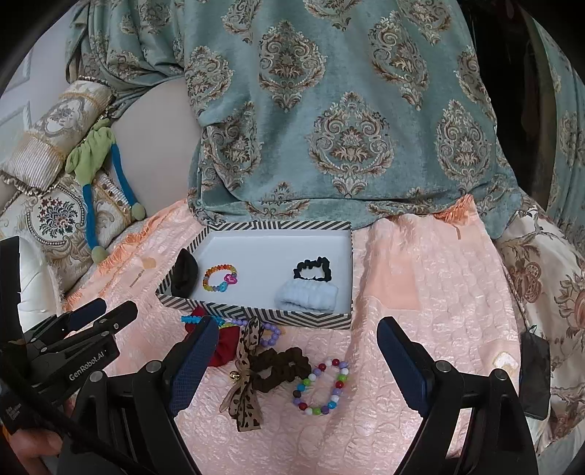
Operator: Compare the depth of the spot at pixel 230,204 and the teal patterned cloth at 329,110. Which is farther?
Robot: The spot at pixel 230,204 is further away.
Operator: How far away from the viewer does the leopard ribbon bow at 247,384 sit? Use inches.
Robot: Somewhere near 9.0 in.
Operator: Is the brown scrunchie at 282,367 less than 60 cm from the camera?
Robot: yep
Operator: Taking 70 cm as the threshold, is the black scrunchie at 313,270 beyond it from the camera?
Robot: nope
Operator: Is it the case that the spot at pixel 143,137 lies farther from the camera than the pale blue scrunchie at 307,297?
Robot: yep
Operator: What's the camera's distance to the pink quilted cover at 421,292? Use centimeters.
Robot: Roughly 31.8 cm from the viewpoint.
